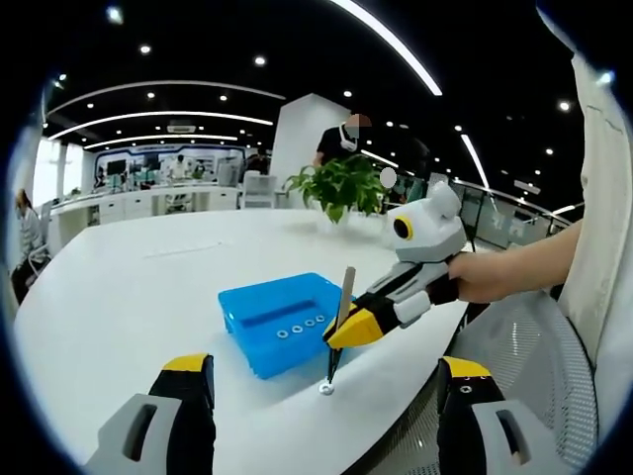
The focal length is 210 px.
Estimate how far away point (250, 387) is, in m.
0.179
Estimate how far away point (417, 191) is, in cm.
173.7
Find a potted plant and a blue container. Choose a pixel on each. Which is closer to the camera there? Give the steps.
Potted plant: pixel (343, 185), depth ≈ 72.3 cm
Blue container: pixel (278, 321), depth ≈ 29.2 cm
Comparison: 29.2 < 72.3
Closer to the camera: blue container
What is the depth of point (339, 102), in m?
2.972
